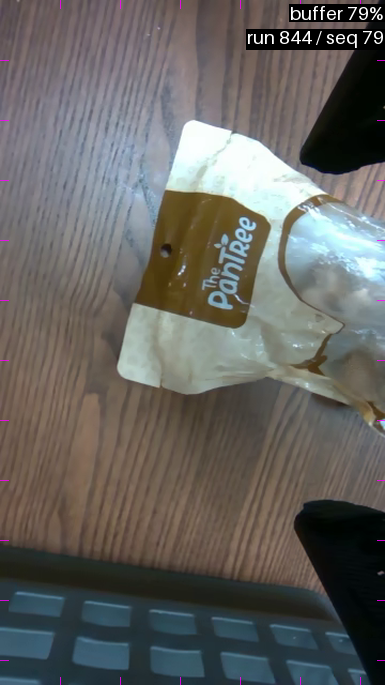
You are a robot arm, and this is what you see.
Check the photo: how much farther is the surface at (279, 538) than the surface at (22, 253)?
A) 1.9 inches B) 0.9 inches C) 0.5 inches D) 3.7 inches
A) 1.9 inches
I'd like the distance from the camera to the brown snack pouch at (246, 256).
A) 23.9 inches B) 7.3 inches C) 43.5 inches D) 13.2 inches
B) 7.3 inches
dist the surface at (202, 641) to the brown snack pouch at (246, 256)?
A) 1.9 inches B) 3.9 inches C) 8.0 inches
C) 8.0 inches
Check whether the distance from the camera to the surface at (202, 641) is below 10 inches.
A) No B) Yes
B) Yes
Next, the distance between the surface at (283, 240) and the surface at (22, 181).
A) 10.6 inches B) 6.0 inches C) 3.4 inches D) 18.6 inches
B) 6.0 inches
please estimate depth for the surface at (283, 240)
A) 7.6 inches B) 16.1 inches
A) 7.6 inches
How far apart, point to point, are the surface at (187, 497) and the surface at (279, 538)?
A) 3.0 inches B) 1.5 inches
A) 3.0 inches
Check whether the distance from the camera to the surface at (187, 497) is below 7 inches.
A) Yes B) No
B) No
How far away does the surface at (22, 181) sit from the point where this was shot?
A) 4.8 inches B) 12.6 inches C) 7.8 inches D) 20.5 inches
C) 7.8 inches
